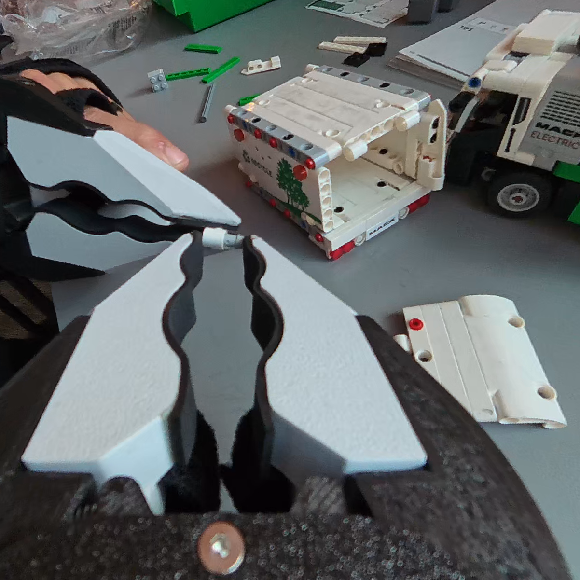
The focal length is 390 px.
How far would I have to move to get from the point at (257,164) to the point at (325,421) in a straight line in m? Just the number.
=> 0.200
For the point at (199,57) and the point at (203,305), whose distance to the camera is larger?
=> point at (199,57)
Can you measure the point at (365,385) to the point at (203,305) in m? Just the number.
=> 0.154
